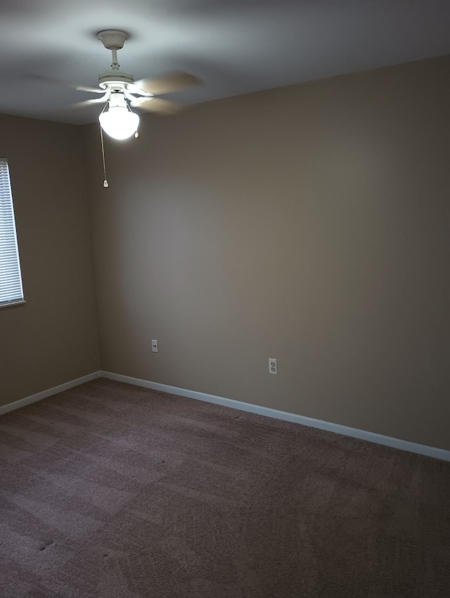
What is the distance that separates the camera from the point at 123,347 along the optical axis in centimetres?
480

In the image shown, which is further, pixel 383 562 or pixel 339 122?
pixel 339 122

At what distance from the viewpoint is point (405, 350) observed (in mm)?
3213

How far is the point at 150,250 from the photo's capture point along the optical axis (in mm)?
4371

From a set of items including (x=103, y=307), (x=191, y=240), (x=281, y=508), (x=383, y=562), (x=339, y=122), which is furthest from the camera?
(x=103, y=307)

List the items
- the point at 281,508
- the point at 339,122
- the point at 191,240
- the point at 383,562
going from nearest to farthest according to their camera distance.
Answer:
1. the point at 383,562
2. the point at 281,508
3. the point at 339,122
4. the point at 191,240

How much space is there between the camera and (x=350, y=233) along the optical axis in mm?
3297

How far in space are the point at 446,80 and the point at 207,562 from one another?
9.62ft

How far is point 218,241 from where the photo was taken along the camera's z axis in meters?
3.94

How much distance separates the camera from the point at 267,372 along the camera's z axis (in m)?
3.88

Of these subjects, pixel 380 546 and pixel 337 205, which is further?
pixel 337 205

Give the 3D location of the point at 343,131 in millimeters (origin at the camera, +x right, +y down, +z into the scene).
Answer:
(787, -1114, 3230)

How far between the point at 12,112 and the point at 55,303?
1673 millimetres

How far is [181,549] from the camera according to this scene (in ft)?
8.00

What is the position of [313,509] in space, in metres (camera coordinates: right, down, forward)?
(0.49, 1.18, 2.72)

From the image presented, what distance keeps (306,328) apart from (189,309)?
1.11 metres

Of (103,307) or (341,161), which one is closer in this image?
(341,161)

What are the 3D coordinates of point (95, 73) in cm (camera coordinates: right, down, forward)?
(-79, -137, 295)

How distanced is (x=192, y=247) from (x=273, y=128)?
3.85 feet

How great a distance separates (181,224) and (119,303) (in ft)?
3.66

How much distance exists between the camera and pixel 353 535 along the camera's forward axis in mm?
2488

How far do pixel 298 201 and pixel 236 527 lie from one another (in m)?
2.16

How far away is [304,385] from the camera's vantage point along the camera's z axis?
371 centimetres
